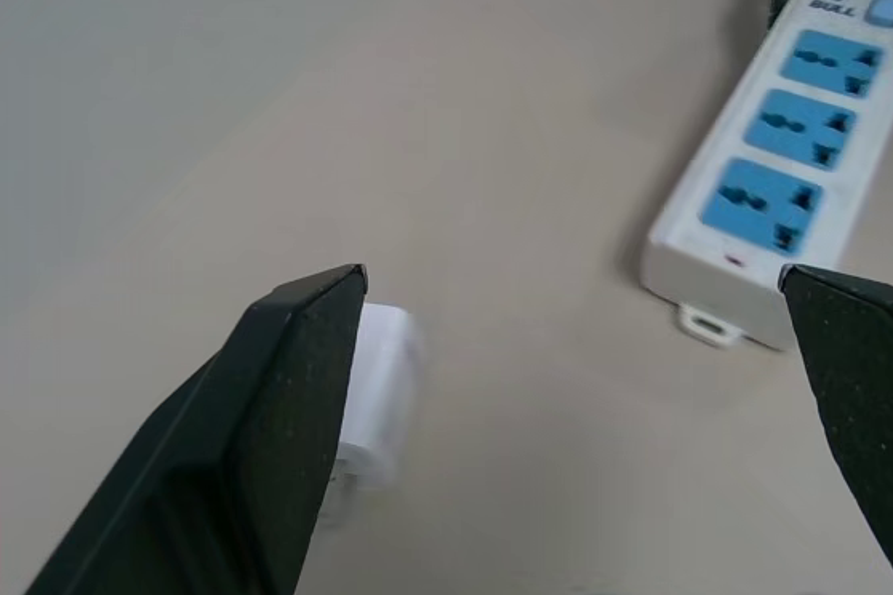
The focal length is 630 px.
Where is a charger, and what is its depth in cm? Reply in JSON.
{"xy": [378, 397], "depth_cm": 18.8}
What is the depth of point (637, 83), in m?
0.303
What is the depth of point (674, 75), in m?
0.306
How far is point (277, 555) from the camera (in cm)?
6.7
